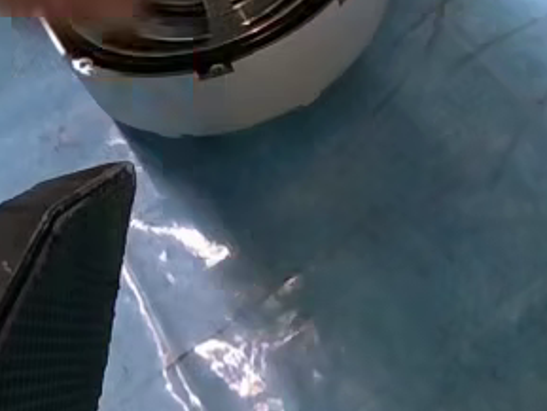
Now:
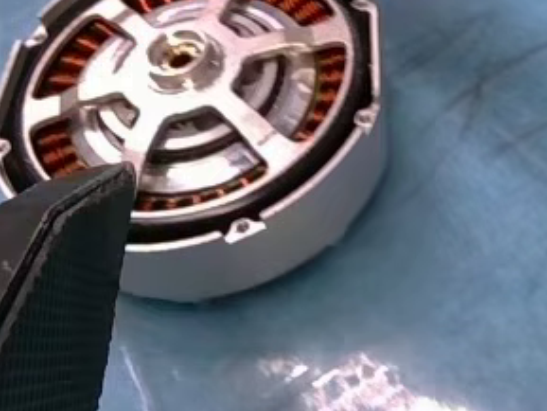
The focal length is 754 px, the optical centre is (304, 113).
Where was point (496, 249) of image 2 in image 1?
[462, 147]
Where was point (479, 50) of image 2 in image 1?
out of view
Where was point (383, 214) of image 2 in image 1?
[356, 125]
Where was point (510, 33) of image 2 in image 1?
out of view
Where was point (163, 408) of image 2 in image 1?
[159, 309]
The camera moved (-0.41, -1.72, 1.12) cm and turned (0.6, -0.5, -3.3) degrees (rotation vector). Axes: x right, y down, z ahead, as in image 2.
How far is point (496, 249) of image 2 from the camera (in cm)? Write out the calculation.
Same point in image 1: (462, 147)
Lens distortion: small
Without the rotation = (462, 147) rotated by (-0.6, 0.5, 3.3) degrees = (467, 164)
Parallax in y = 164 - 249 = -85 px
Pixels from centre = 164 - 113 = 51 px
Depth = (focal length * move down - pixels from centre * move ahead) / parallax = (754 * (-1.72) - 51 * 1.12) / (-85) = (-1296.88 - 57.12) / (-85) = -1354 / (-85) = 15.9 cm
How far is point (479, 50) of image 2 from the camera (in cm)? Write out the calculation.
Same point in image 1: out of view, so can't triangulate
Depth by eye ≈ 19.4 cm
